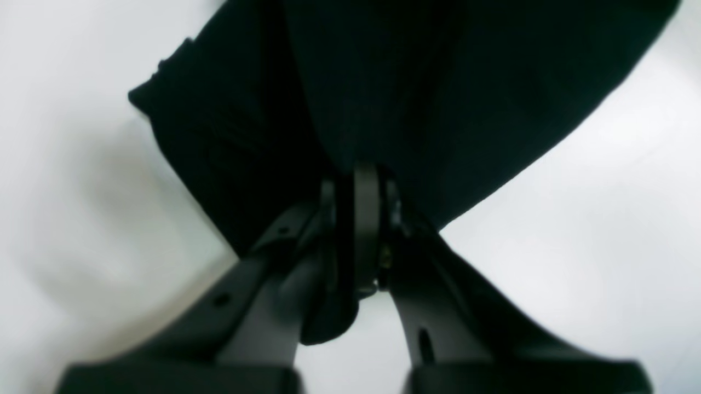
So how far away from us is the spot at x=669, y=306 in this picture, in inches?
5.0 inches.
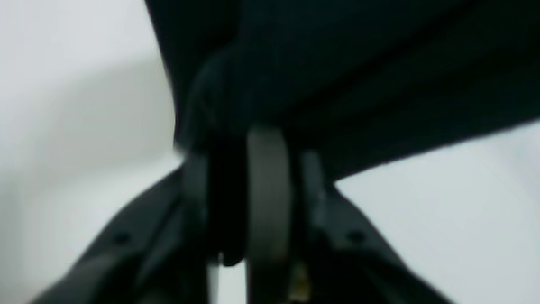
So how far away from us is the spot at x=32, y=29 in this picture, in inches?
12.1 inches.
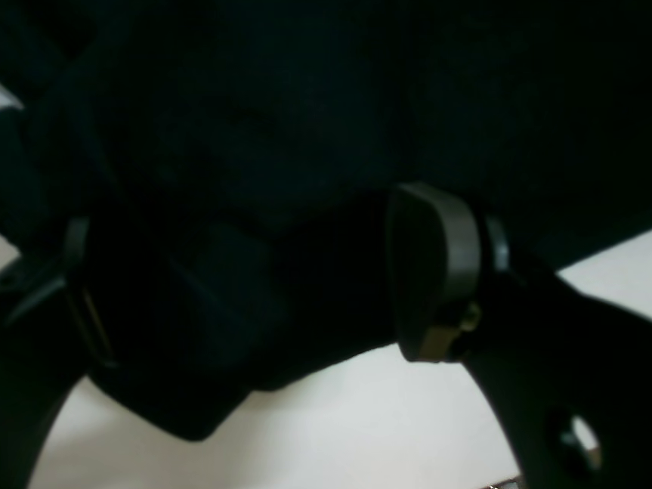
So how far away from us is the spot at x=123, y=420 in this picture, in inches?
5.5 inches.
